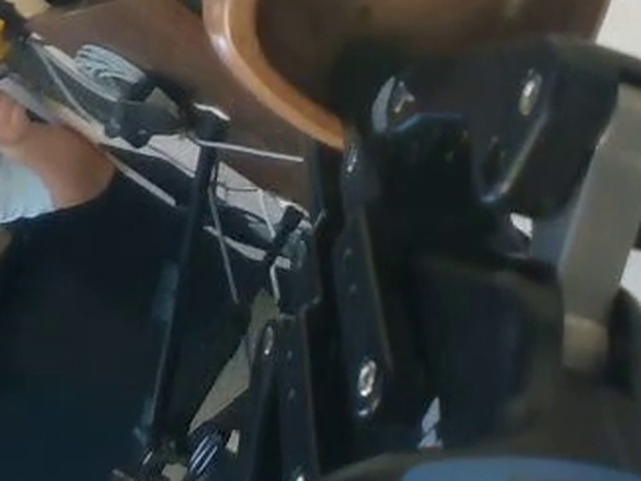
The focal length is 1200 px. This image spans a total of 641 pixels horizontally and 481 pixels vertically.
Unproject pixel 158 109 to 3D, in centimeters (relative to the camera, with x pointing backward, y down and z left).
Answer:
(-114.8, -12.6, 15.5)

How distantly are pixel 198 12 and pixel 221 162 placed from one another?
1.375ft

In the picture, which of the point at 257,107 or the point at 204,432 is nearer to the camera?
the point at 257,107

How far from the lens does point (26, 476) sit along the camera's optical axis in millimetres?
3008

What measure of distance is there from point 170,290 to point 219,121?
17.7cm

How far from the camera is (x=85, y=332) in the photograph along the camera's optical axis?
10.366 feet

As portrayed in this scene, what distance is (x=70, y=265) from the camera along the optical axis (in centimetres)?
333.3

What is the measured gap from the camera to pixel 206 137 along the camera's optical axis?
1197 millimetres

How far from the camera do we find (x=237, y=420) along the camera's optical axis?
119.0 cm

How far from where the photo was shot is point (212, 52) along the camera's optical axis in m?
1.02

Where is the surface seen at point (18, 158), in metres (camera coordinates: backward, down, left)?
(-1.828, -0.127, 0.466)

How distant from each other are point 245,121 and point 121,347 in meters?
2.00

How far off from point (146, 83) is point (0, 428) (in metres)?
2.25

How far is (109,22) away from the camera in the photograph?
1096 mm

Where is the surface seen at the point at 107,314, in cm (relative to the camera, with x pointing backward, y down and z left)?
(-314.3, 19.6, 56.4)

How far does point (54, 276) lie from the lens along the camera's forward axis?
3.37m

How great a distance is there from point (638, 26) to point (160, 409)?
0.80 meters

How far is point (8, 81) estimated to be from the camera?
170.7cm

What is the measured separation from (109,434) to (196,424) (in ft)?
5.75
